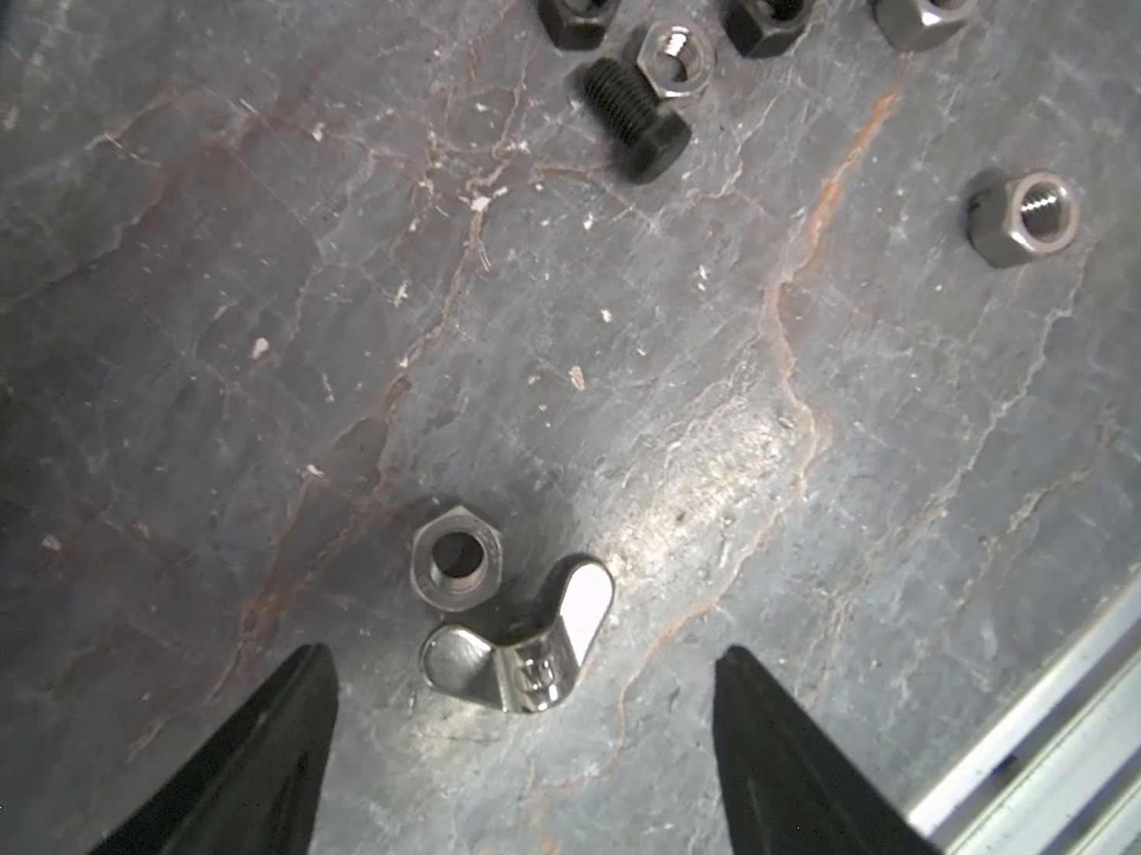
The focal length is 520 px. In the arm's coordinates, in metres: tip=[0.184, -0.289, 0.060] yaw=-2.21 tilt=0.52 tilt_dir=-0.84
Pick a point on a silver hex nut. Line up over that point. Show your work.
Silver hex nut: at (456, 558)
Going straight down, the gripper lands at: (493, 584)
Gap right in the image ≈ -0.010 m
Gap up in the image ≈ 0.007 m
Image right, in the arm's axes = (cos(yaw), sin(yaw)) = (cos(-2.21), sin(-2.21)) = (-0.597, -0.803)
Image up, in the arm's axes = (-sin(yaw), cos(yaw)) = (0.803, -0.597)
Move = gap right × image right + gap up × image up = -0.010 × (-0.597, -0.803) + 0.007 × (0.803, -0.597) = (0.012, 0.004) m
Target = tip + move = (0.184, -0.289) + (0.012, 0.004) = (0.196, -0.285) m
Distance to move = √(0.012² + 0.004²) = 0.013 m
Lined up before the move (within 0.02 m)? 0.013 < 0.02, so yes
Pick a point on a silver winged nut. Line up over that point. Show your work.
Silver winged nut: at (517, 659)
Going straight down, the gripper lands at: (493, 584)
Gap right in the image ≈ 0.005 m
Gap up in the image ≈ -0.014 m
Image right, in the arm's axes = (cos(yaw), sin(yaw)) = (cos(-2.21), sin(-2.21)) = (-0.597, -0.803)
Image up, in the arm's axes = (-sin(yaw), cos(yaw)) = (0.803, -0.597)
Move = gap right × image right + gap up × image up = 0.005 × (-0.597, -0.803) + (-0.014) × (0.803, -0.597) = (-0.014, 0.004) m
Target = tip + move = (0.184, -0.289) + (-0.014, 0.004) = (0.170, -0.285) m
Distance to move = √((-0.014)² + 0.004²) = 0.015 m
Lined up before the move (within 0.02 m)? 0.015 < 0.02, so yes
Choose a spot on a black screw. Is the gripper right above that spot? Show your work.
Black screw: at (634, 119)
Going straight down, the gripper lands at: (493, 584)
Gap right in the image ≈ 0.038 m
Gap up in the image ≈ 0.119 m
Image right, in the arm's axes = (cos(yaw), sin(yaw)) = (cos(-2.21), sin(-2.21)) = (-0.597, -0.803)
Image up, in the arm's axes = (-sin(yaw), cos(yaw)) = (0.803, -0.597)
Move = gap right × image right + gap up × image up = 0.038 × (-0.597, -0.803) + 0.119 × (0.803, -0.597) = (0.073, -0.102) m
Target = tip + move = (0.184, -0.289) + (0.073, -0.102) = (0.257, -0.391) m
Distance to move = √(0.073² + (-0.102)²) = 0.125 m
Lined up (within 0.02 m)? 0.125 ≥ 0.02, so no
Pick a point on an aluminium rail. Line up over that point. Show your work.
Aluminium rail: at (1132, 699)
Going straight down, the gripper lands at: (493, 584)
Gap right in the image ≈ 0.204 m
Gap up in the image ≈ -0.044 m
Image right, in the arm's axes = (cos(yaw), sin(yaw)) = (cos(-2.21), sin(-2.21)) = (-0.597, -0.803)
Image up, in the arm's axes = (-sin(yaw), cos(yaw)) = (0.803, -0.597)
Move = gap right × image right + gap up × image up = 0.204 × (-0.597, -0.803) + (-0.044) × (0.803, -0.597) = (-0.157, -0.138) m
Target = tip + move = (0.184, -0.289) + (-0.157, -0.138) = (0.027, -0.427) m
Distance to move = √((-0.157)² + (-0.138)²) = 0.209 m
Lined up before the move (within 0.02 m)? 0.209 ≥ 0.02, so no
